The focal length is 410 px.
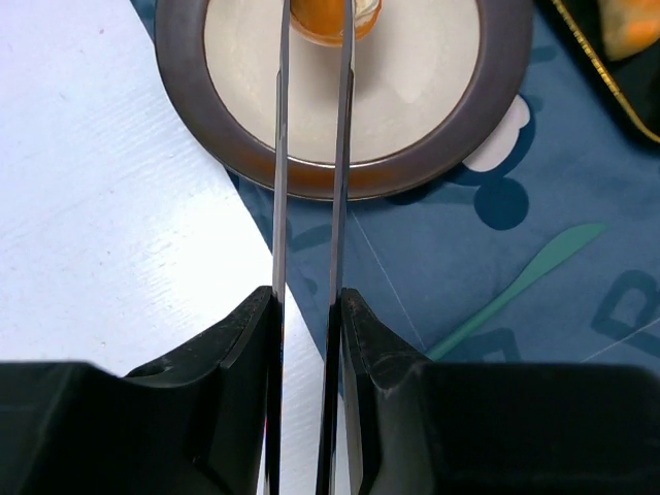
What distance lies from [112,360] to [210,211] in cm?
11.4

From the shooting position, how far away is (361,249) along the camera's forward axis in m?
0.25

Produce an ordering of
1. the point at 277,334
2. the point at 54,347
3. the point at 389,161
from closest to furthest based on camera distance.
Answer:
the point at 277,334
the point at 389,161
the point at 54,347

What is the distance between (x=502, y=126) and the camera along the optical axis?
25.2cm

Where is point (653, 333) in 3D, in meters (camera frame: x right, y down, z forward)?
(0.200, 0.050, 0.241)

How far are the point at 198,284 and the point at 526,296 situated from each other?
20.5 centimetres

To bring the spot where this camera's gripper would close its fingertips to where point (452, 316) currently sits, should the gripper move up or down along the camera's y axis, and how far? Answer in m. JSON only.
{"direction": "down", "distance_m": 0.023}

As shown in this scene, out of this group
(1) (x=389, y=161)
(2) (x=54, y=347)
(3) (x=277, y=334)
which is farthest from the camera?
(2) (x=54, y=347)

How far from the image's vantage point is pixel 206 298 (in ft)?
0.85

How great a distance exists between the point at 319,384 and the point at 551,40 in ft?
0.86

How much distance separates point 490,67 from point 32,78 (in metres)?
0.30

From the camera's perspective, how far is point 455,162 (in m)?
0.23

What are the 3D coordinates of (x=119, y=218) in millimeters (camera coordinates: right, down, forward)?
(-134, -22, 265)

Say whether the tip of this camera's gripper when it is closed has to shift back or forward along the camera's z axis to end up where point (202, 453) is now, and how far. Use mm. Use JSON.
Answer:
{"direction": "back", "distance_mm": 87}

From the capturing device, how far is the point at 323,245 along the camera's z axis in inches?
9.96

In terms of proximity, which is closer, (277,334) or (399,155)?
(277,334)

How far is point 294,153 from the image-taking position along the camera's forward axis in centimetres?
24.8

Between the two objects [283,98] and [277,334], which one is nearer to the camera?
[277,334]

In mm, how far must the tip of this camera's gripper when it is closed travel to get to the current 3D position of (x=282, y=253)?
107

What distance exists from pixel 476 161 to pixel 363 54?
0.10 metres

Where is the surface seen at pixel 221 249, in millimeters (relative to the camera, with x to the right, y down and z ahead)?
(-65, -2, 260)

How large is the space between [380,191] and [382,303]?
0.228 ft

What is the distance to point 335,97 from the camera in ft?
0.83

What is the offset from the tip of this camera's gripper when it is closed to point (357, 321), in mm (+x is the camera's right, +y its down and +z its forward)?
(15, 2, -42)

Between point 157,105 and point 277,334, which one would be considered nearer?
point 277,334

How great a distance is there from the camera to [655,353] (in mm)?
241

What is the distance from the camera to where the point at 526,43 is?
0.23 m
